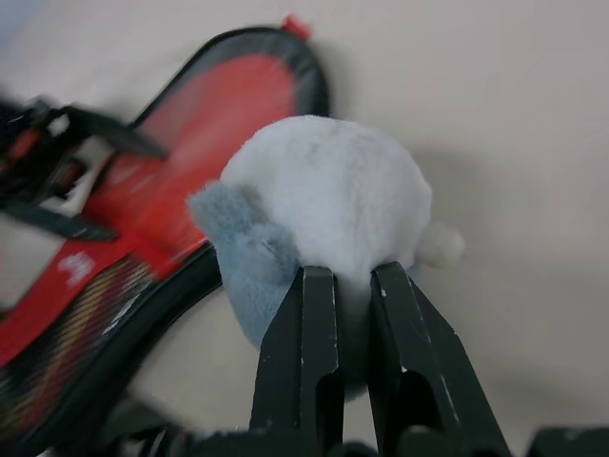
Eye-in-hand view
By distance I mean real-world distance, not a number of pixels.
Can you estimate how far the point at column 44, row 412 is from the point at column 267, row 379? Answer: 195 mm.
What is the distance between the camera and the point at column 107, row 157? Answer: 260 mm.
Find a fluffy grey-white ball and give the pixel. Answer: column 324, row 204
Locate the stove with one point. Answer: There isn't a stove in this view.
